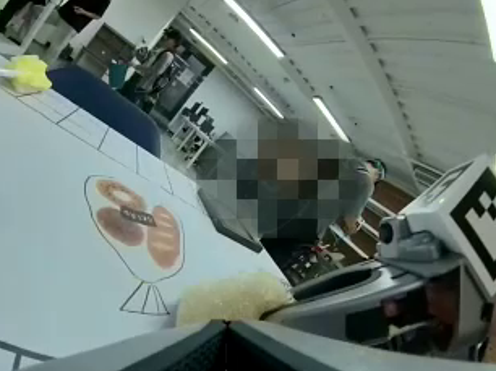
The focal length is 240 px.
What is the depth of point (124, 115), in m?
0.508
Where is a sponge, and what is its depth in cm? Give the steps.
Pixel: (222, 298)
Edges: (178, 302), (290, 292)
Apparent span = sqrt((290 - 178)^2 + (302 - 292)^2) = 112 px
Real span: about 8.0 cm
Distance from the camera = focal length * real span / apparent span = 240 * 8.0 / 112 = 17.1 cm
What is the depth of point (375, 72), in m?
2.502
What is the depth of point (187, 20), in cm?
390.4
